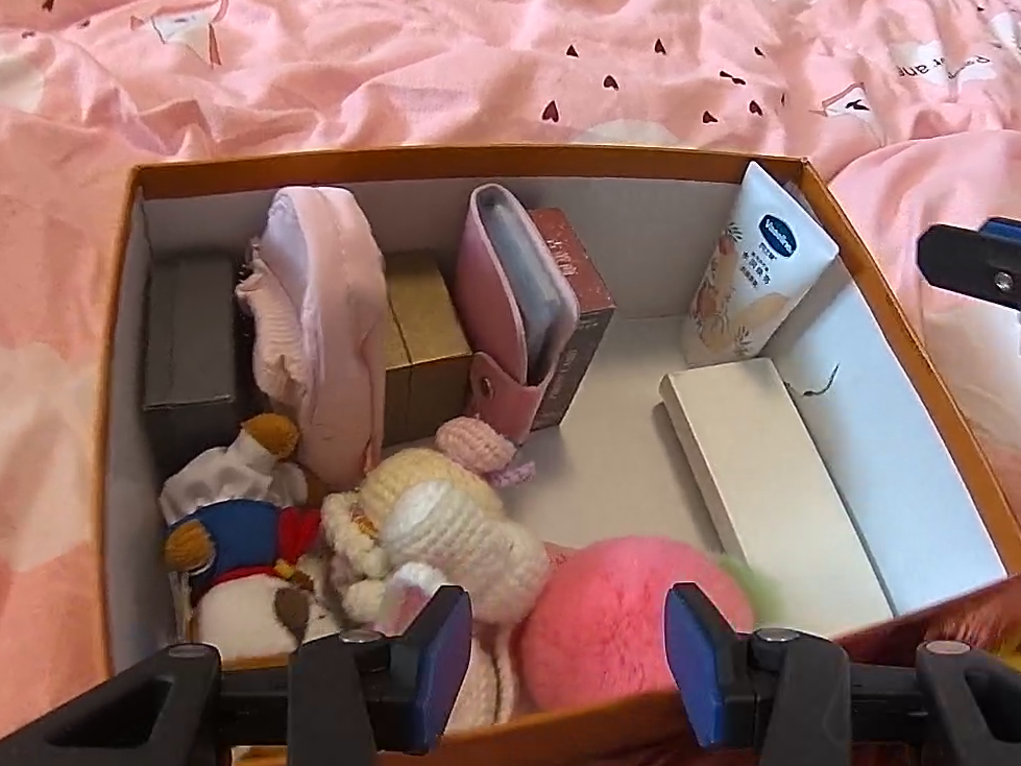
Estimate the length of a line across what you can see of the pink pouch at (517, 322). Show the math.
True span ≈ 9.6 cm
Edges: (499, 185), (531, 424)
Span in the image = √((531 − 499)² + (424 − 185)²) = 241 px
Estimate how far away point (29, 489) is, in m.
0.240
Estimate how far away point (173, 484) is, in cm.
24.8
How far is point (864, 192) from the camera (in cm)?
48.1
